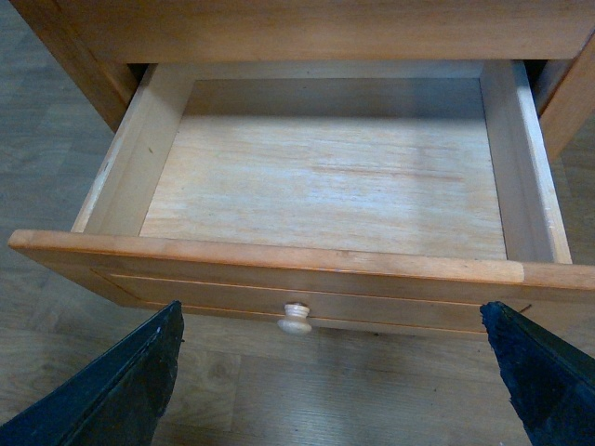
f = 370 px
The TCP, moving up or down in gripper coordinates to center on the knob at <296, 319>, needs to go 11.3cm down.
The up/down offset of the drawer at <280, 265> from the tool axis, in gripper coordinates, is 5.4cm down.
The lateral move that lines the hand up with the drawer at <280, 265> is 1.8cm left.
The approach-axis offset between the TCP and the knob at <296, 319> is 11.4cm.
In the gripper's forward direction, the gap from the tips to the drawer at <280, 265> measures 9.6cm.
